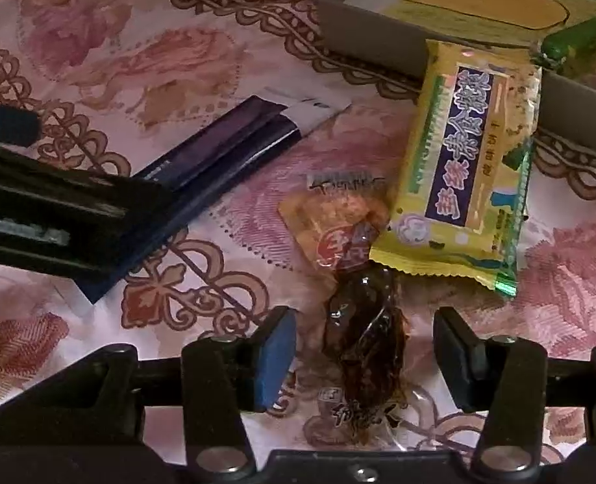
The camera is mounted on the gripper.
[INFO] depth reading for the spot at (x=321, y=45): 29 cm
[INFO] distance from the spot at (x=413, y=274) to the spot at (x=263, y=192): 8 cm
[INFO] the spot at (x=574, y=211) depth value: 19 cm
